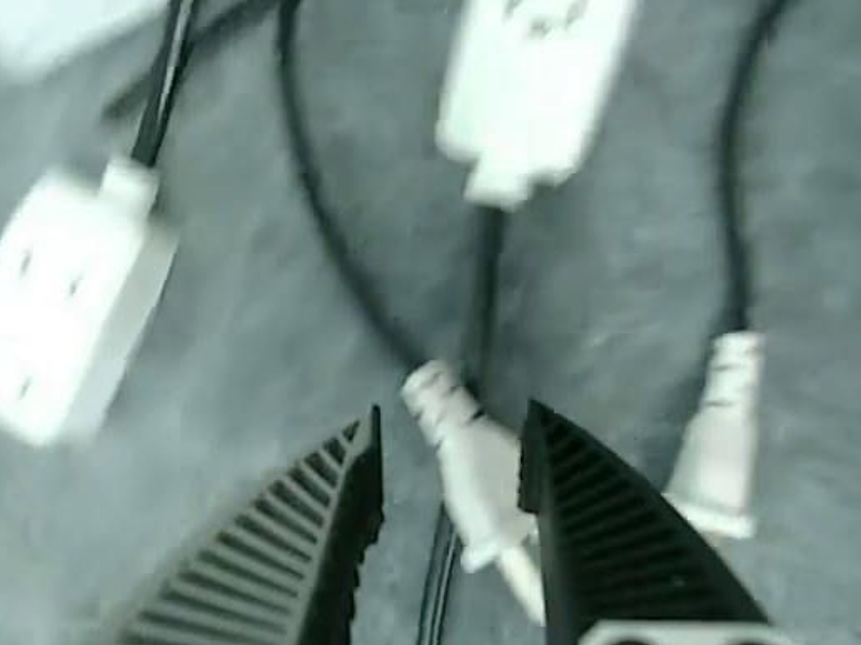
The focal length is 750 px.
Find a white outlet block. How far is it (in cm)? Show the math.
Position in the image: (42, 340)
Edge pixels: (3, 427), (124, 160)
Size in the image = √((124 − 3)² + (427 − 160)²) = 293 px
Real size ≈ 6.3 cm
Distance = focal length × real size / size in the image = 750 × 6.3 / 293 = 16.1 cm
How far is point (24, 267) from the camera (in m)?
0.16
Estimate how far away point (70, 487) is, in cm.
18.0
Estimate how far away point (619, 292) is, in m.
0.16
